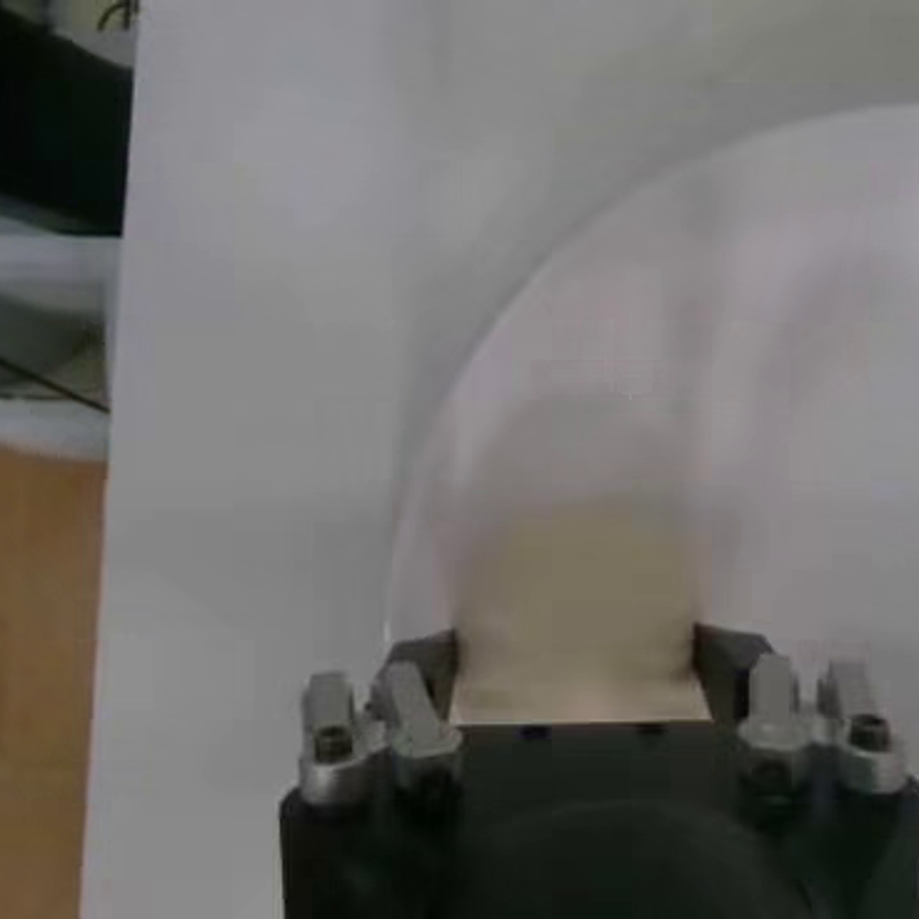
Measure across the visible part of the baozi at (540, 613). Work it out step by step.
Actual size ≈ 7.2 cm
Edge pixels: (457, 616), (694, 608)
Size in the image = sqrt((694 - 457)^2 + (616 - 608)^2) = 237 px
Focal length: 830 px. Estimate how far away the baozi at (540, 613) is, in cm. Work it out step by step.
Distance = focal length * actual size / size in the image = 830 * 7.2 / 237 = 25.2 cm
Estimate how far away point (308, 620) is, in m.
0.271
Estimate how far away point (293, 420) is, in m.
0.276
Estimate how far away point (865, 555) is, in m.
0.252
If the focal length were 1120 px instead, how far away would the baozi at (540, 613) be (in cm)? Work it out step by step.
Distance = focal length * actual size / size in the image = 1120 * 7.2 / 237 = 34.0 cm
